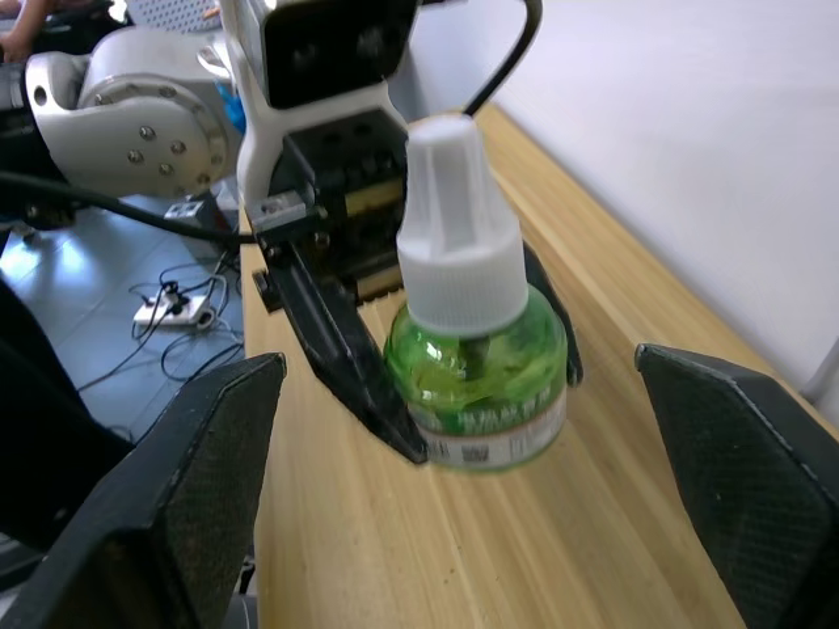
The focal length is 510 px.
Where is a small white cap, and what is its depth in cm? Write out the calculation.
Position in the image: (459, 241)
Endpoints: (436, 117), (476, 336)
Apparent size = √((476 - 436)² + (336 - 117)²) = 223 px
Physical size ≈ 4.6 cm
Depth = focal length × physical size / apparent size = 510 × 4.6 / 223 = 10.5 cm
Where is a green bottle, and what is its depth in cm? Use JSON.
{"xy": [476, 350], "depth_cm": 11.4}
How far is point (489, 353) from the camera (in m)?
0.114
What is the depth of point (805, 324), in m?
0.300
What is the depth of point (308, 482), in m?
0.281
